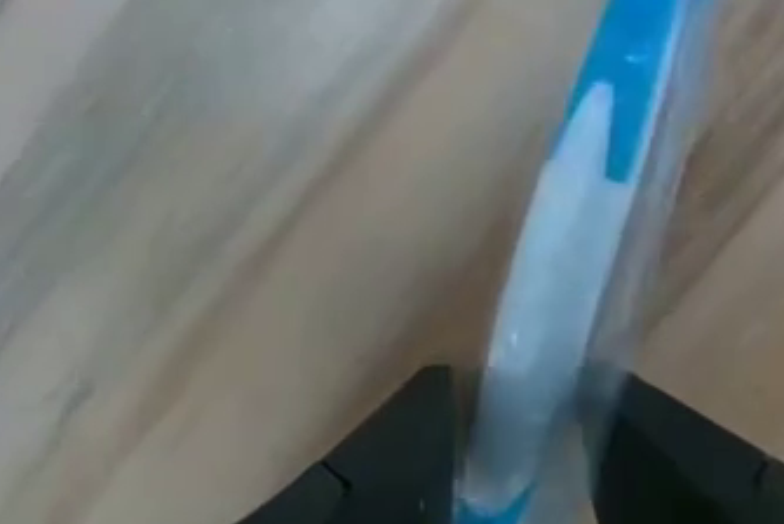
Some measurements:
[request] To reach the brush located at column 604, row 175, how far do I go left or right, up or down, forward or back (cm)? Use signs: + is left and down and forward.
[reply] -1.0, -3.0, 0.2
